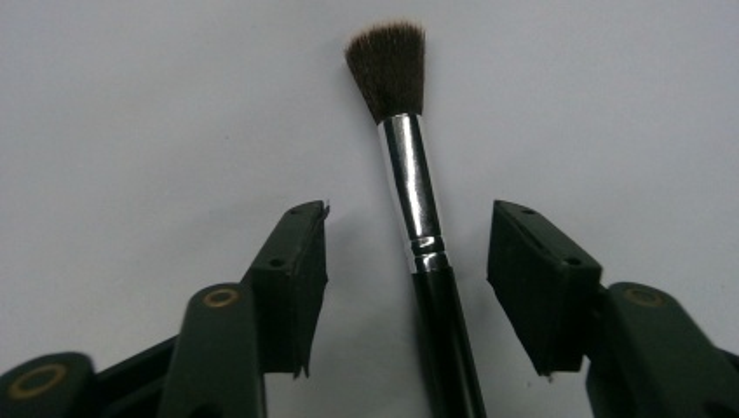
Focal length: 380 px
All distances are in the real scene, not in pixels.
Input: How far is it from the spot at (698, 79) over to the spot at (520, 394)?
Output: 4.5 in
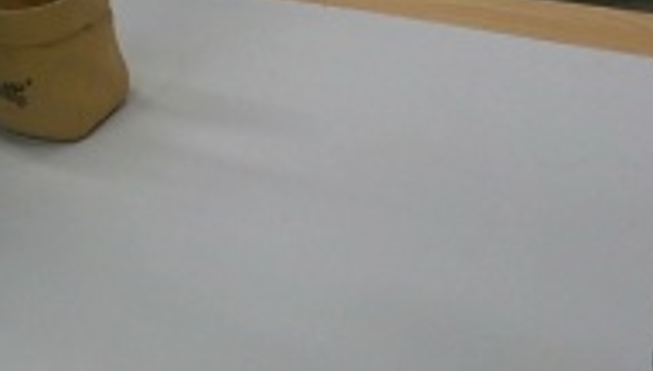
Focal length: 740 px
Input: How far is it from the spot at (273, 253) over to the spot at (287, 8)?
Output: 9.3 in
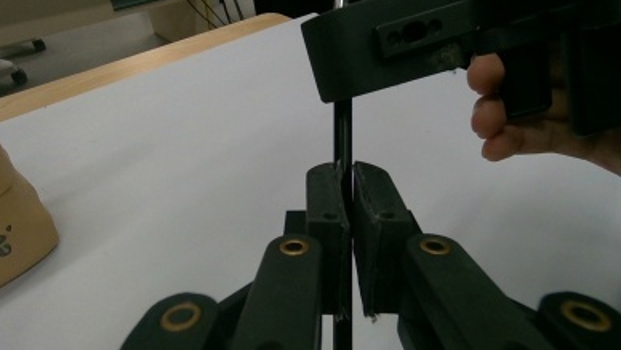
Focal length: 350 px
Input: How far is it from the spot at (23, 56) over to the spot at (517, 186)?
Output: 87.2 in
